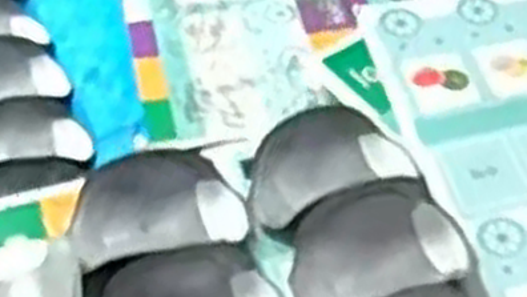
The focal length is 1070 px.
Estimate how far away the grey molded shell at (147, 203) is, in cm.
86.1
